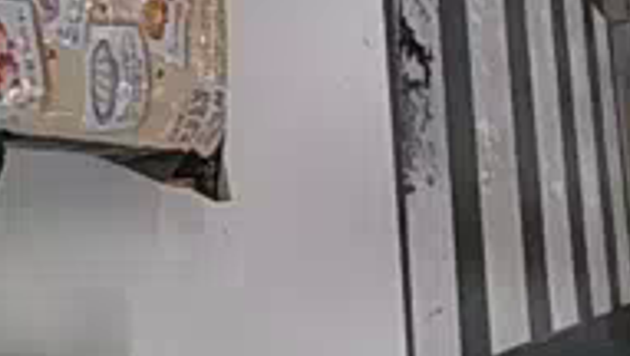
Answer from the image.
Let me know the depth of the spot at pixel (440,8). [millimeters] 2891
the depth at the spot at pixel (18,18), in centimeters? 21.5
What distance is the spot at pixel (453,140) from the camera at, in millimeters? 2871
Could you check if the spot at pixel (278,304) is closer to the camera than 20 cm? no
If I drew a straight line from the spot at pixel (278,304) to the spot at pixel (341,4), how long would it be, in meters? 0.228
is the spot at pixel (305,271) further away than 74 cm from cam no
